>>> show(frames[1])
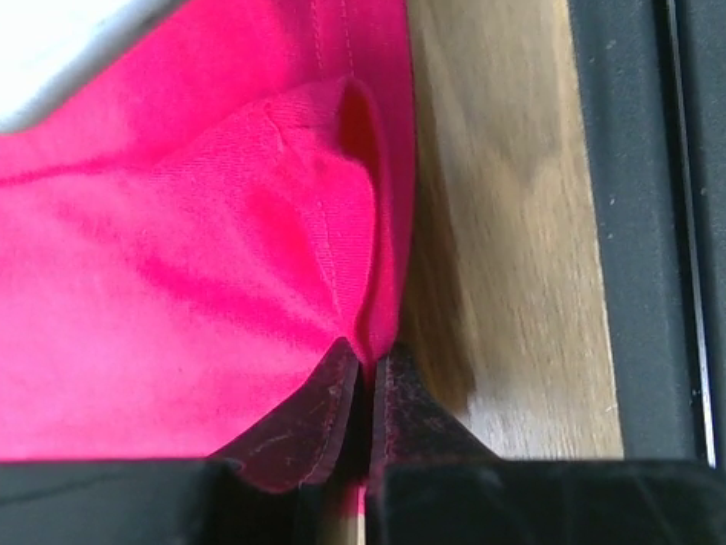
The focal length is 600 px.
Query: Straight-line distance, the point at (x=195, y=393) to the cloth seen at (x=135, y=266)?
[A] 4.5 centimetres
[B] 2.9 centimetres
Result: A
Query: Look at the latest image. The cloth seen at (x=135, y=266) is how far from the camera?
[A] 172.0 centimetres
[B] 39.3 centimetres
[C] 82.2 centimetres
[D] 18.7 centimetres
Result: D
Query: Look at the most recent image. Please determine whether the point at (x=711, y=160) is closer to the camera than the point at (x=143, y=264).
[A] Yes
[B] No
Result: A
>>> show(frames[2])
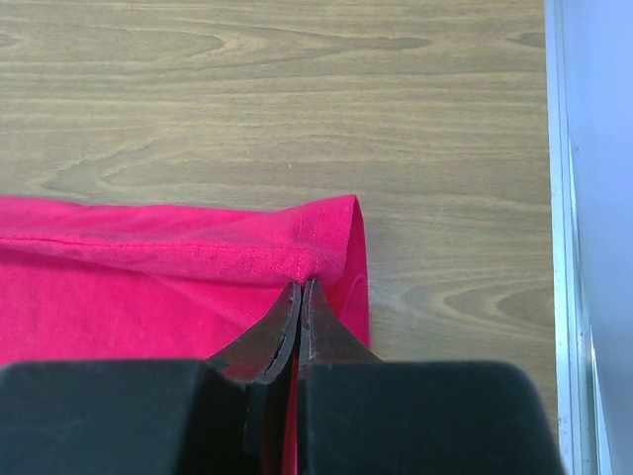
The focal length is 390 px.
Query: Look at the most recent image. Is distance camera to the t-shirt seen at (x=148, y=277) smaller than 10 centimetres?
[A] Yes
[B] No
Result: B
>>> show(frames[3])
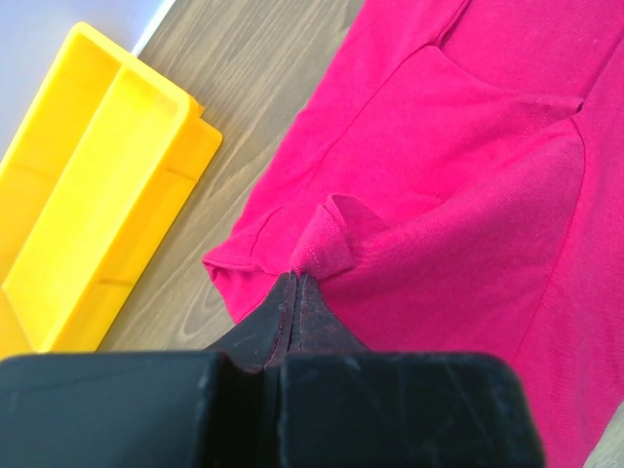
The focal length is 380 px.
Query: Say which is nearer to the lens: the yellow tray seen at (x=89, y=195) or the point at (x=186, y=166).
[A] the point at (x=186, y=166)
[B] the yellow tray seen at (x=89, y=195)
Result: A
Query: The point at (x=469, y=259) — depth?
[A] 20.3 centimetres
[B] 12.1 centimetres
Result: A
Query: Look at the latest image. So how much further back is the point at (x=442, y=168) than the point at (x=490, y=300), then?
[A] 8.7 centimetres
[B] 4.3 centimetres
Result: B
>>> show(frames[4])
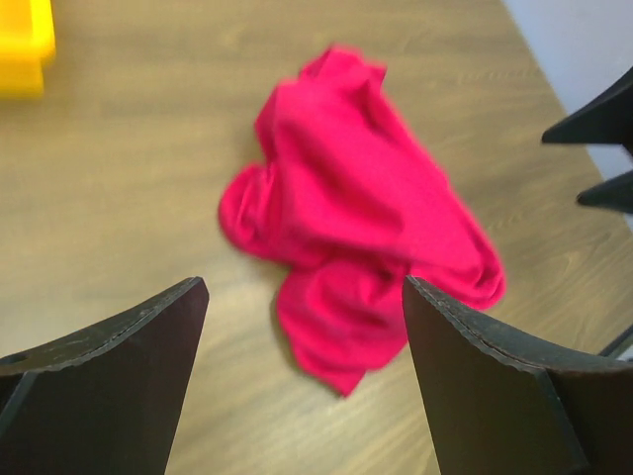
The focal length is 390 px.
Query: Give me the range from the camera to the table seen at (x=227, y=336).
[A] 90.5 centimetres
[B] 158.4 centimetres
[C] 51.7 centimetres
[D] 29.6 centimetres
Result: D
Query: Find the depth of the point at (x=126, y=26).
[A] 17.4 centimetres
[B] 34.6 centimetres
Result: B
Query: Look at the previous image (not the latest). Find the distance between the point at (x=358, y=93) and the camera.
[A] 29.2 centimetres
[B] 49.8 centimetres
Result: A
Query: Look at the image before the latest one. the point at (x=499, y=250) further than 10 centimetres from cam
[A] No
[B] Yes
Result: B
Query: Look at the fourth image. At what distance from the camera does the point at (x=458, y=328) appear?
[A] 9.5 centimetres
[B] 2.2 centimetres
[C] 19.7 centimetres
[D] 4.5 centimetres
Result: A
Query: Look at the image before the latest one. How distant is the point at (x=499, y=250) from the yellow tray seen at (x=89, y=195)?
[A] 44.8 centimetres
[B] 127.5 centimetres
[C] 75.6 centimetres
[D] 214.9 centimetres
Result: A
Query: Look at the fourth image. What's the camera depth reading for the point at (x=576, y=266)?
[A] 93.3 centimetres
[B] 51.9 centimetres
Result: B
